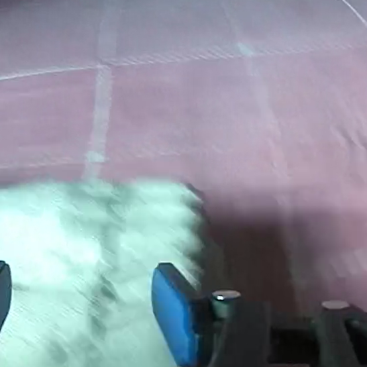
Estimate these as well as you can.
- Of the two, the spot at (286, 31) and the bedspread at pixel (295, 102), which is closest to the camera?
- The bedspread at pixel (295, 102).
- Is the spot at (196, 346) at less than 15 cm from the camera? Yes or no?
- Yes.
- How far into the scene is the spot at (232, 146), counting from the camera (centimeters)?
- 42.7 cm.
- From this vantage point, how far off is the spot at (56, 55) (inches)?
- 23.8 in.
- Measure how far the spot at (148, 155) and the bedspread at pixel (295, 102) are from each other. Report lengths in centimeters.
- 15.2 cm.
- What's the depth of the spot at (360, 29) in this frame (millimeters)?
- 588 mm.
